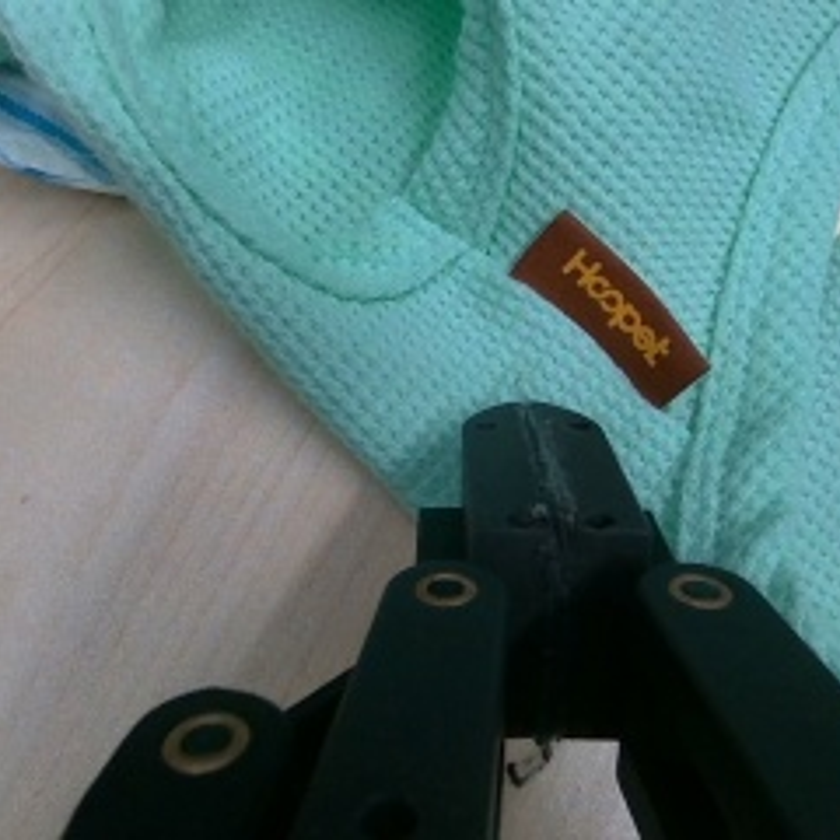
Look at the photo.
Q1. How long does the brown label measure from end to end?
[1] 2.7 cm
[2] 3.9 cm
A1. [1]

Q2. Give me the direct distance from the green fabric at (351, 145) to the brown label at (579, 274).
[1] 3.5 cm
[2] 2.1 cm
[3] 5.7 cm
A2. [1]

